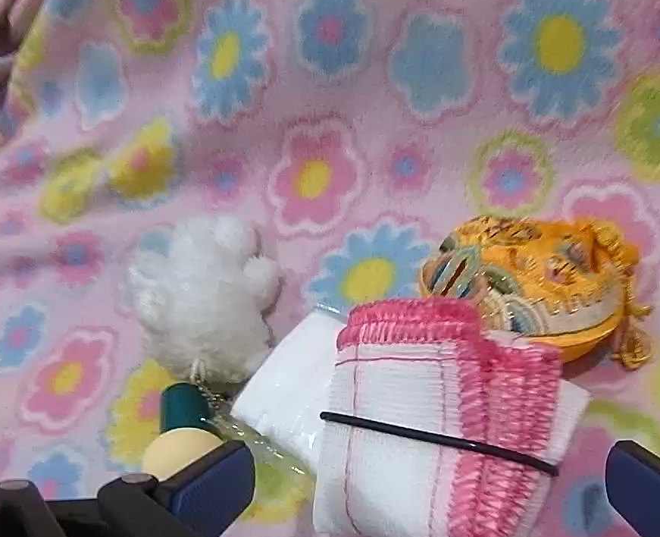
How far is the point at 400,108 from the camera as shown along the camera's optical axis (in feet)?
0.99

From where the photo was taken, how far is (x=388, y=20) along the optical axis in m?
0.28

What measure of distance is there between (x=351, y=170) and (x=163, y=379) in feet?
0.50

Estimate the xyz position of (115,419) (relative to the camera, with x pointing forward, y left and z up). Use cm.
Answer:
(26.5, 11.0, -7.2)

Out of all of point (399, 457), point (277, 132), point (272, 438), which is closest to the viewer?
point (399, 457)

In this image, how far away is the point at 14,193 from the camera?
380 mm

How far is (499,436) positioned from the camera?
0.15 meters

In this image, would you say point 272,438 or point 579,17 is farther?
point 579,17

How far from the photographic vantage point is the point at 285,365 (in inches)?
8.90

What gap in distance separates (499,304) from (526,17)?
16.0 cm

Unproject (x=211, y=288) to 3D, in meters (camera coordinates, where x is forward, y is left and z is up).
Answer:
(0.243, 0.051, -0.008)

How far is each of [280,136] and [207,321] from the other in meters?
0.14

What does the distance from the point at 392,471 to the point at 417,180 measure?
0.19 meters

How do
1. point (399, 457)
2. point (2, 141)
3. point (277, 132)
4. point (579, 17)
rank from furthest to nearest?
1. point (2, 141)
2. point (277, 132)
3. point (579, 17)
4. point (399, 457)

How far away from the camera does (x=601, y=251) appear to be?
207 mm

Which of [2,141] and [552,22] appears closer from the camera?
[552,22]

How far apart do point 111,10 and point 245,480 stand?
33.5 centimetres

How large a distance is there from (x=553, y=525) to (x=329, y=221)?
0.20m

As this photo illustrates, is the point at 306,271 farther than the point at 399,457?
Yes

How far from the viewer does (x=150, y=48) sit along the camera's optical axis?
0.34 metres

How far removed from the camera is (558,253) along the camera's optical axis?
0.19 m

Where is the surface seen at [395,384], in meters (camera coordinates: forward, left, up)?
(0.164, -0.019, -0.034)

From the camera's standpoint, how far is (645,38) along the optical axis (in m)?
0.23
